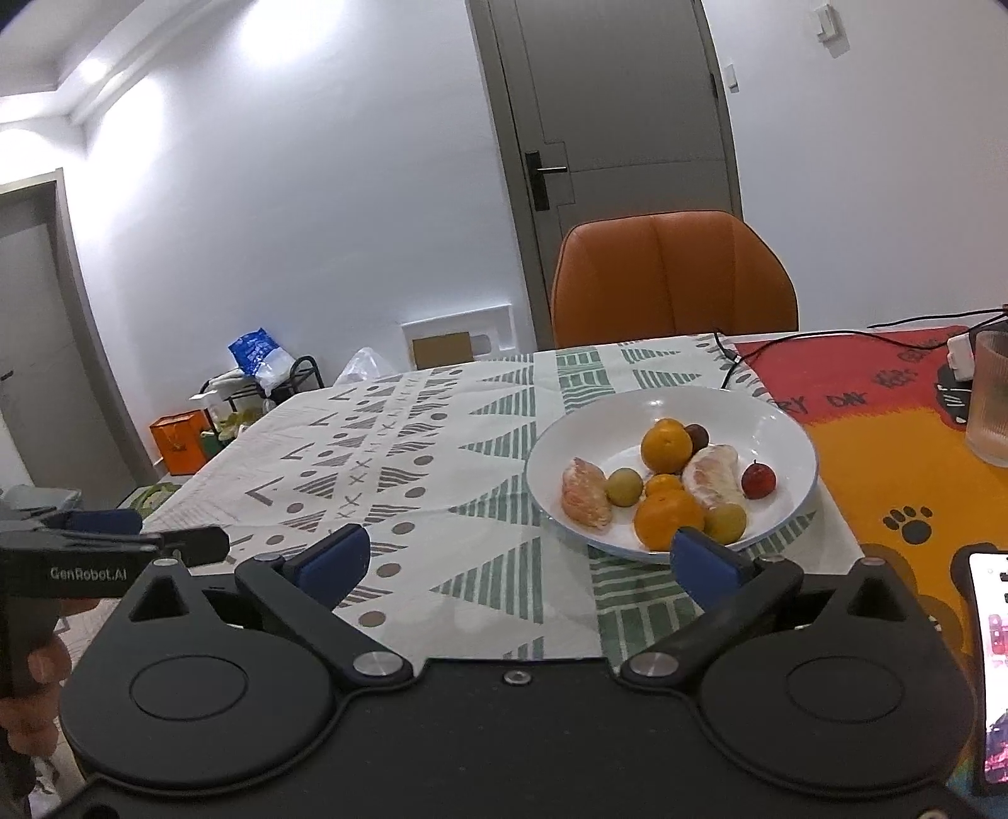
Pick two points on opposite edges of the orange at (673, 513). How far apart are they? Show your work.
Actual span ≈ 3.9 cm
Edge pixels: (637, 536), (695, 500)
Apparent span = √((695 − 637)² + (536 − 500)²) = 68 px
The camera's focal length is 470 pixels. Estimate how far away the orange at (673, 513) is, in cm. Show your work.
Depth = focal length × actual span / apparent span = 470 × 3.9 / 68 = 27.0 cm
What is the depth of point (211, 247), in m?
1.78
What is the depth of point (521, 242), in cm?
169.3
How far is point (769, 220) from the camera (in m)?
1.32
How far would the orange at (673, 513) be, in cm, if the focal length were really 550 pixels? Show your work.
Depth = focal length × actual span / apparent span = 550 × 3.9 / 68 = 31.5 cm
